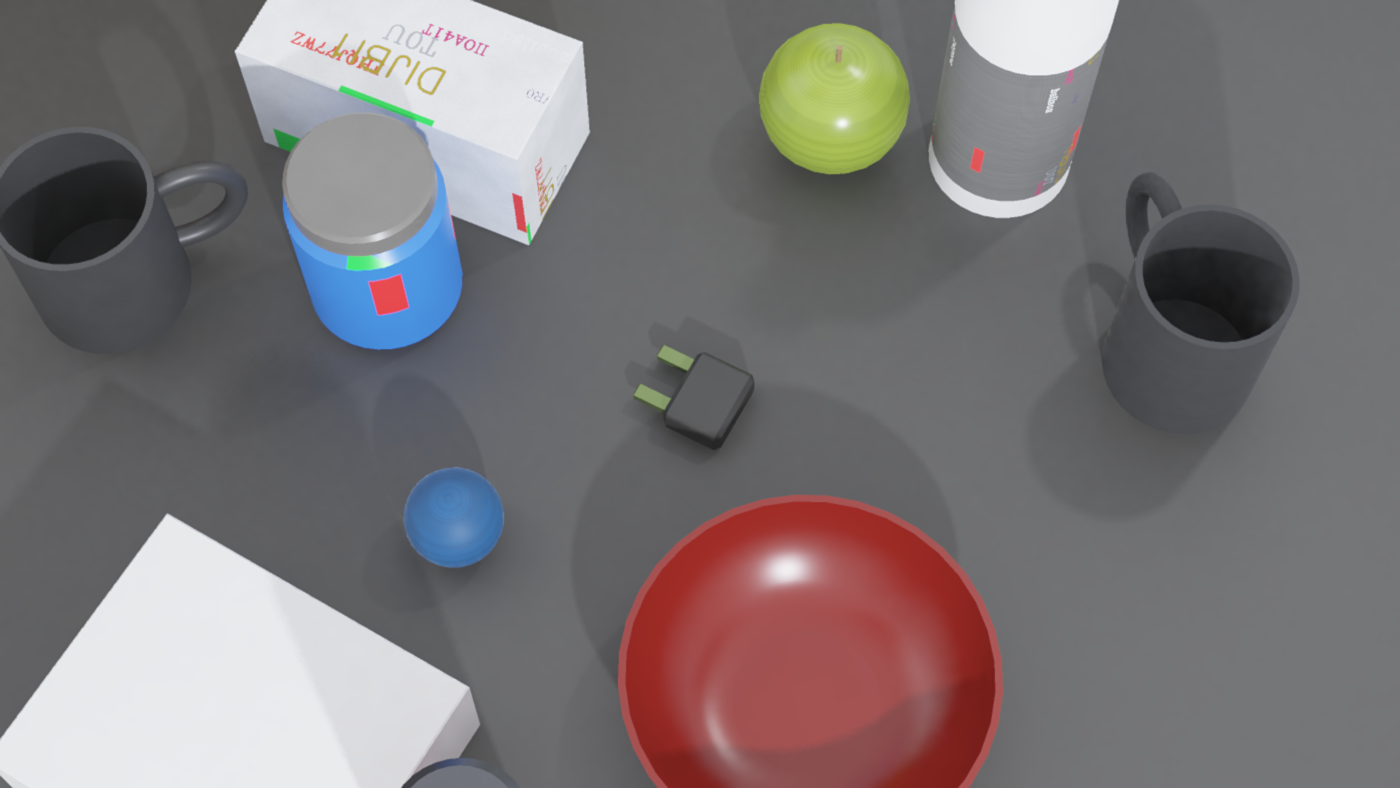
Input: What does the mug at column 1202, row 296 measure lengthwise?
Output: Estimated 0.105 meters.
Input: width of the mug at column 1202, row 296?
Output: That'd be about 0.066 meters.
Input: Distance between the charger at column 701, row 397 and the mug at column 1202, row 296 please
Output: Roughly 0.234 meters in a straight line.
